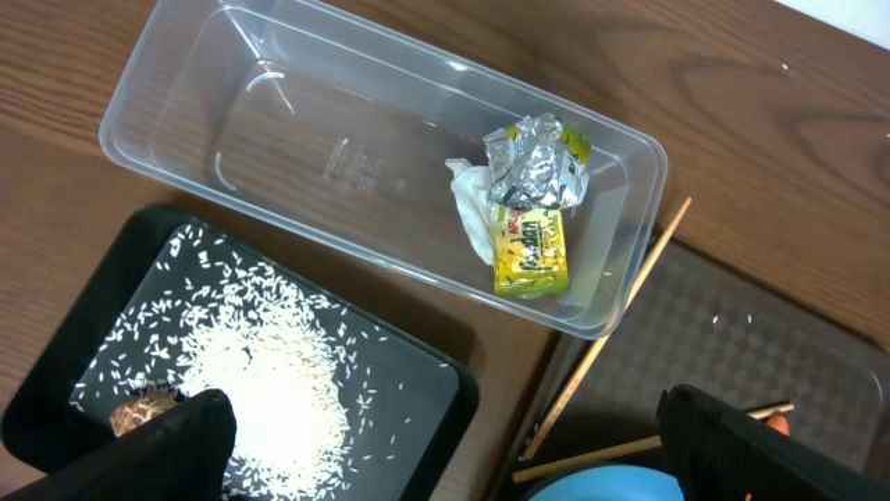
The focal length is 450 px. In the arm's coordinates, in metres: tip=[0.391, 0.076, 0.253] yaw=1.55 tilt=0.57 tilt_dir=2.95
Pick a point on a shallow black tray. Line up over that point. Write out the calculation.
Shallow black tray: pixel (53, 433)
Spot straight below the gripper: (410, 331)
Gap right in the image: about -0.248 m
Gap up in the image: about -0.073 m
Image right, in the arm's axes = (cos(yaw), sin(yaw)) = (cos(1.55), sin(1.55)) = (0.021, 1.000)
Image up, in the arm's axes = (-sin(yaw), cos(yaw)) = (-1.000, 0.021)
Move = gap right * image right + gap up * image up = -0.248 * (0.021, 1.000) + (-0.073) * (-1.000, 0.021) = (0.068, -0.250) m
Target = tip + move = (0.391, 0.076) + (0.068, -0.250) = (0.459, -0.174) m
Length of the move = sqrt(0.068^2 + (-0.250)^2) = 0.259 m
Lined up before moving (within 0.02 m)? 0.259 >= 0.02, so no
